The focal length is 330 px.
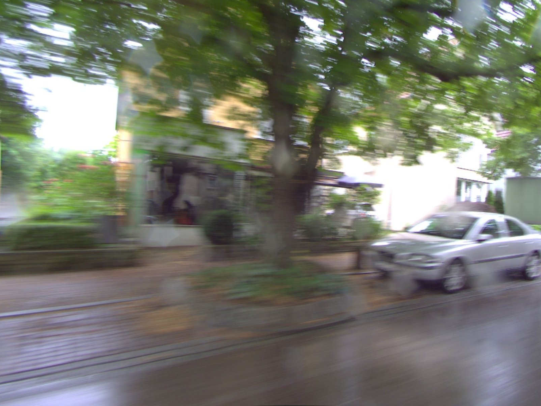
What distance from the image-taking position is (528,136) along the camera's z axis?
43.8 ft

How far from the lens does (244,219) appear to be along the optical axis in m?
11.0

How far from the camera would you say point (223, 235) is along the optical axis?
841 centimetres

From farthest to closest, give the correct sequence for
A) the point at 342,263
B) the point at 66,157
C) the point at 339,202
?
the point at 66,157 → the point at 339,202 → the point at 342,263

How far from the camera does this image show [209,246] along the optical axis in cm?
821

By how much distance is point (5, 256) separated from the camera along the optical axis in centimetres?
646

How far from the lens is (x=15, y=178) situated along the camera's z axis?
28.6 metres

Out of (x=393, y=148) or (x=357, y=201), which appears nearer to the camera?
(x=393, y=148)

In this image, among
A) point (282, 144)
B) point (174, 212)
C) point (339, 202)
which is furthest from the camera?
point (174, 212)

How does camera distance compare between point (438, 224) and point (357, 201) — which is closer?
point (438, 224)

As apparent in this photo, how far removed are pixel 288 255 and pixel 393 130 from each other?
214 inches

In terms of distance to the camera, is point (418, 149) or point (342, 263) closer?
point (342, 263)

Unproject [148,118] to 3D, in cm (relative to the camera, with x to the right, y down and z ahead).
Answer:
(-289, -194, 818)

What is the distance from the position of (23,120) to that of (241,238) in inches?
201

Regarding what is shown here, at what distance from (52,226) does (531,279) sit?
10106 millimetres

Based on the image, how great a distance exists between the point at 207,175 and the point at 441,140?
1078cm

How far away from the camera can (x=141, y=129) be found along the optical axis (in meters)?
8.38

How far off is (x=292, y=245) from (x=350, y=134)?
5.27 m

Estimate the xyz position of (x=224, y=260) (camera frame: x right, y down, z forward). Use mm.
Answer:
(-1105, 1355, 8236)

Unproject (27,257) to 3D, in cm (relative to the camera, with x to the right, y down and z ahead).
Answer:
(-459, 101, 666)

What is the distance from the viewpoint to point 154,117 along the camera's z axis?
978 centimetres

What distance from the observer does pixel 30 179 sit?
3374 centimetres

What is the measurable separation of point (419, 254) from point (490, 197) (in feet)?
44.8
